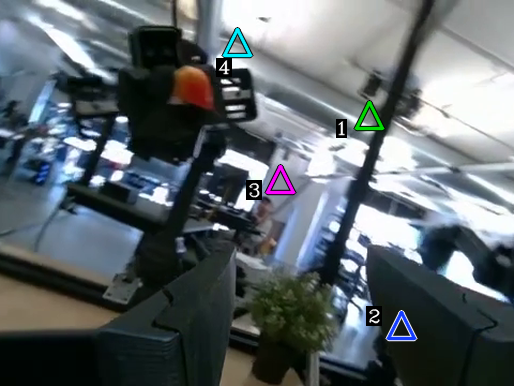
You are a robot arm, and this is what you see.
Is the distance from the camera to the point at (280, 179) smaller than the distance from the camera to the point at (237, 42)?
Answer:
no
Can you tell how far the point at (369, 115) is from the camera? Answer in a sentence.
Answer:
It's about 4.71 meters away.
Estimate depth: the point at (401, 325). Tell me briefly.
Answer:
Estimated at 0.08 meters.
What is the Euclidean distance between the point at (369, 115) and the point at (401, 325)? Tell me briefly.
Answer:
Straight line: 4.99 meters.
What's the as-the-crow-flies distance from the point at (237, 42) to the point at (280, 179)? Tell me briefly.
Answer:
Straight line: 2.05 meters.
